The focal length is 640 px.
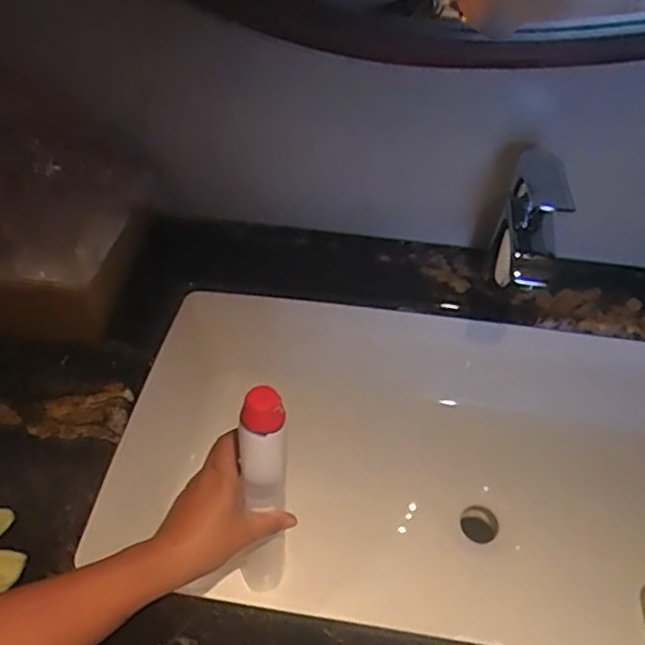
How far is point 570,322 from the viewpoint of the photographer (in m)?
0.732

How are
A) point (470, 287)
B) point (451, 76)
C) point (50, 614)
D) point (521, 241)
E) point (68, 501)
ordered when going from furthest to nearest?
point (470, 287), point (521, 241), point (451, 76), point (68, 501), point (50, 614)

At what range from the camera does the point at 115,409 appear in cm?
62.7

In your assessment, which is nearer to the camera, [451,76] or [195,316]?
[451,76]

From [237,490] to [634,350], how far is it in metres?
0.472

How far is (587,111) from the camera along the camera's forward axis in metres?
0.649

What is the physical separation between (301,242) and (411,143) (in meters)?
0.185

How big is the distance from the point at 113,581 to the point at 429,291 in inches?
18.11

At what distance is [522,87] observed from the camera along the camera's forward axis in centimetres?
62.7

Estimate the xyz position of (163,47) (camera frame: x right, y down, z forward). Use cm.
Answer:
(-16.6, -28.8, 67.6)

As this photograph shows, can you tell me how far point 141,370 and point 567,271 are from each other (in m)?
0.505

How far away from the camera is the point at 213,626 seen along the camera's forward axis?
0.499 m

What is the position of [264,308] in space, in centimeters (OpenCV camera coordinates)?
(-6.5, -1.6, 73.1)

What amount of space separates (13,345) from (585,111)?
632 mm

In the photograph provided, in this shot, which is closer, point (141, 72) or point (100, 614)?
point (100, 614)

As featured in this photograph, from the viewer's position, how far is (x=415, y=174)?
0.742 metres

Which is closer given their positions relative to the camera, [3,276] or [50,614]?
[50,614]

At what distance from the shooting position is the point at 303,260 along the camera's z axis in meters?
0.796

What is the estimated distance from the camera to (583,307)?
0.743 meters

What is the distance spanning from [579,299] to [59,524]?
1.950ft

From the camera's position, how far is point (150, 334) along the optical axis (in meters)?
0.690

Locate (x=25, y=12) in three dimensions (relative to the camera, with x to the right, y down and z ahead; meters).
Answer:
(-0.255, -0.267, 0.553)

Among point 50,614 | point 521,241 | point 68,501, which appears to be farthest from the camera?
point 521,241
